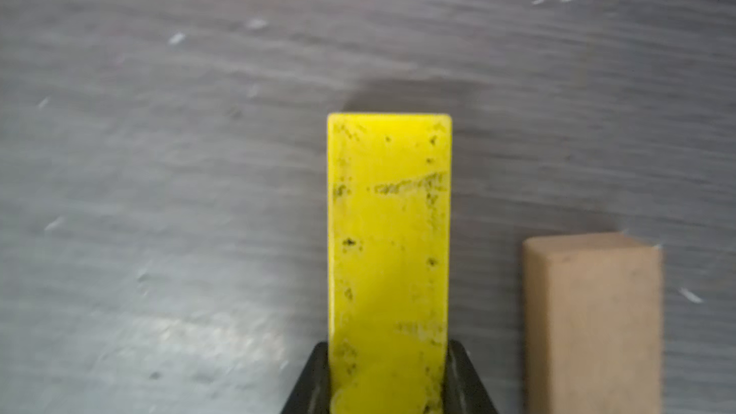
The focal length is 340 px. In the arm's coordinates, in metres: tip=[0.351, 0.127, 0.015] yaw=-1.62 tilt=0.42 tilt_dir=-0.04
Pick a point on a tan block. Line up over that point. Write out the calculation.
Tan block: pixel (592, 331)
Where the gripper would land: (394, 358)
Offset right in the picture ≈ 0.050 m
Offset up in the picture ≈ 0.012 m
Picture right, in the arm's axes = (cos(yaw), sin(yaw)) = (cos(-1.62), sin(-1.62)) = (-0.049, -0.999)
Picture up, in the arm's axes = (-sin(yaw), cos(yaw)) = (0.999, -0.049)
Move = offset right * picture right + offset up * picture up = 0.050 * (-0.049, -0.999) + 0.012 * (0.999, -0.049) = (0.010, -0.051) m
New position = tip + move = (0.351, 0.127) + (0.010, -0.051) = (0.361, 0.076) m
Length of the move = sqrt(0.010^2 + (-0.051)^2) = 0.052 m
Lined up before the move (within 0.02 m)? 0.052 >= 0.02, so no
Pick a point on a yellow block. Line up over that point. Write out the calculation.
Yellow block: pixel (388, 252)
Where the gripper would land: (394, 358)
Offset right in the picture ≈ -0.002 m
Offset up in the picture ≈ 0.033 m
Picture right, in the arm's axes = (cos(yaw), sin(yaw)) = (cos(-1.62), sin(-1.62)) = (-0.049, -0.999)
Picture up, in the arm's axes = (-sin(yaw), cos(yaw)) = (0.999, -0.049)
Move = offset right * picture right + offset up * picture up = -0.002 * (-0.049, -0.999) + 0.033 * (0.999, -0.049) = (0.033, 0.000) m
New position = tip + move = (0.351, 0.127) + (0.033, 0.000) = (0.384, 0.127) m
Length of the move = sqrt(0.033^2 + 0.000^2) = 0.033 m
Lined up before the move (within 0.02 m)? 0.033 >= 0.02, so no
